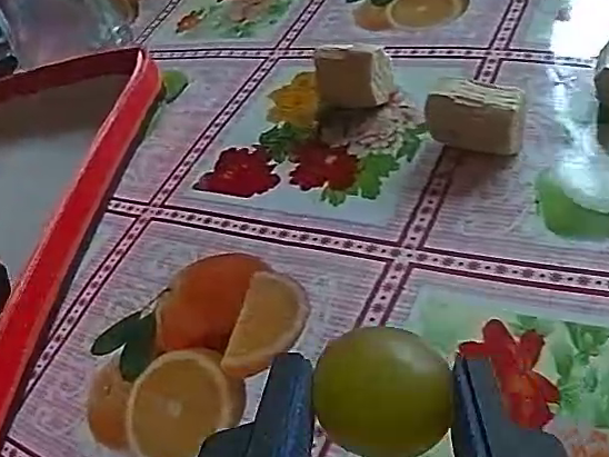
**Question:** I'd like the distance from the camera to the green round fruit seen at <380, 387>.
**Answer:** 11.0 centimeters

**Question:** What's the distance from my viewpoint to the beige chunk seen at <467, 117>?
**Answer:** 25.4 centimeters

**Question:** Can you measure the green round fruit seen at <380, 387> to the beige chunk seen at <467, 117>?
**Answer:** 16.0 centimeters

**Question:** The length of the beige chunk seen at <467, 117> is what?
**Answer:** 3.8 centimeters

